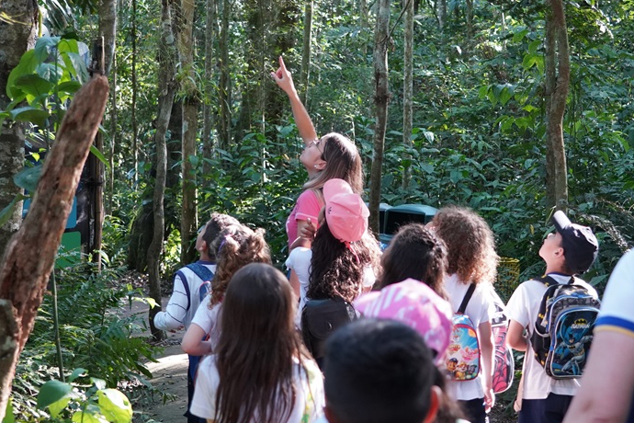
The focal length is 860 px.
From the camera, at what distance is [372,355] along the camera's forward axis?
1.79 meters

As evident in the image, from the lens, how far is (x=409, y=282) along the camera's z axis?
2.40 meters

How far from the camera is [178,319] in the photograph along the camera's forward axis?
16.4ft

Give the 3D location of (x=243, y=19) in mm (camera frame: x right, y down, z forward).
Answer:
(-1102, -2857, 12813)

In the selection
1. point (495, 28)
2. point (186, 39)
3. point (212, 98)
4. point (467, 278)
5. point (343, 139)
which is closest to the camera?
point (467, 278)

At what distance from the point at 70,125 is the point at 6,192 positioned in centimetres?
311

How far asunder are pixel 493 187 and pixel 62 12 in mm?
6204

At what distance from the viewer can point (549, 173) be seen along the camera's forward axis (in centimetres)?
765

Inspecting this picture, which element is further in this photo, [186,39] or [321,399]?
[186,39]

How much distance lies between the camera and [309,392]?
3.17 metres

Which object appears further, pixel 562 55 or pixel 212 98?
pixel 212 98

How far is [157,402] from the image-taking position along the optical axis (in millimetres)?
7681

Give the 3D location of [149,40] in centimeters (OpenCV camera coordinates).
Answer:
(-261, -266, 1346)

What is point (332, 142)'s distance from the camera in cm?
511

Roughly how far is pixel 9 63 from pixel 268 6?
6317mm

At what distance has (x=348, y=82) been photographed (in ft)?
55.9

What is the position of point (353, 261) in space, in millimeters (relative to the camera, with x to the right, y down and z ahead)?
(185, 254, 4389)

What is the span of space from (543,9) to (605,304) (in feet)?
21.1

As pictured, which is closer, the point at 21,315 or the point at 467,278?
the point at 21,315

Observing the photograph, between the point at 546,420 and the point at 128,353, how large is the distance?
11.3 ft

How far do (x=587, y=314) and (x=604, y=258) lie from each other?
170 inches

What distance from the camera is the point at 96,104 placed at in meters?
2.97

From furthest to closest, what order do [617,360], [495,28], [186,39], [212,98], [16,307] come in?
[495,28] > [212,98] > [186,39] > [16,307] > [617,360]
